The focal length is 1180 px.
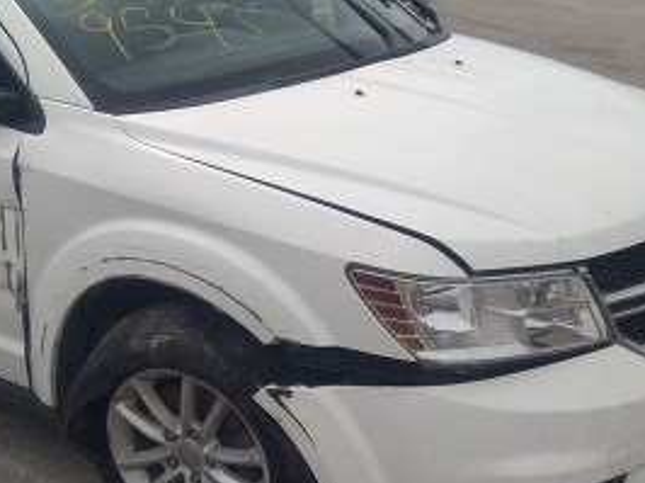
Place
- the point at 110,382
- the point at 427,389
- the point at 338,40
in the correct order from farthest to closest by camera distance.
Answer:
1. the point at 338,40
2. the point at 110,382
3. the point at 427,389

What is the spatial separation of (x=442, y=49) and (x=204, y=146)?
139cm

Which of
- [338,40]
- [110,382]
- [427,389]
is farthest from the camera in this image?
[338,40]

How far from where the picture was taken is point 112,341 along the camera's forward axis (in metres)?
3.10

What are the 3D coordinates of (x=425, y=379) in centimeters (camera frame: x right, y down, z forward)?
(22, 30, 260)

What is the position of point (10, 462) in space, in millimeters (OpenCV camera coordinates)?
(-1005, 712, 3749)

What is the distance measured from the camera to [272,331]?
2.73m

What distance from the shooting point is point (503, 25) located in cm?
1752

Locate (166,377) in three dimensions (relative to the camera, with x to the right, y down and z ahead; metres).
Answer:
(-0.41, 0.36, 3.10)

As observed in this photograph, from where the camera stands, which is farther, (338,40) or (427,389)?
(338,40)

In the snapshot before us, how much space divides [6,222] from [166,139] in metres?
0.60

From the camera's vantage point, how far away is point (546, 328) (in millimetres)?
2677

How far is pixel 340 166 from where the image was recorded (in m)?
2.84

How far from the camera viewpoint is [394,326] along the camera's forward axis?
2611mm

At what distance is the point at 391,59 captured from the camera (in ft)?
12.5

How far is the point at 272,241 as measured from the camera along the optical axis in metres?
2.71

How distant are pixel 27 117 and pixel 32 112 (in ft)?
0.07

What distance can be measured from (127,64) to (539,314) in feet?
4.50

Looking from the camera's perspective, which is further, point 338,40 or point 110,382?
point 338,40

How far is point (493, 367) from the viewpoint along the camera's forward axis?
2.62m

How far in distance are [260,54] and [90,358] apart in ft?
3.45

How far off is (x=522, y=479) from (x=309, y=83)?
1.36m
